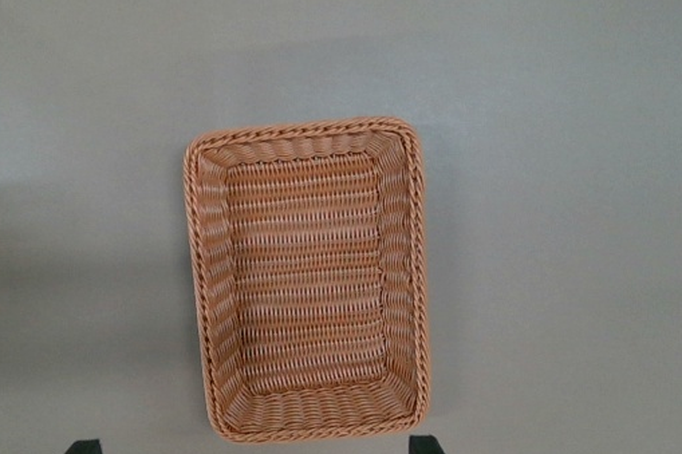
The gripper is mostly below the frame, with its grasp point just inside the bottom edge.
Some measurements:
Question: You're looking through the wrist camera. How would you move to aim straight at the basket seen at (304,212)? Answer in centimetres. A rough figure will do. Say it as you would aloud.
Answer: right: three centimetres, up: six centimetres

Question: How far ahead of the fingertips is the basket seen at (304,212), measured along the gripper's pointing direction? Answer in centimetres. A rough figure will do. Say it as you would aloud.
Answer: forty-four centimetres

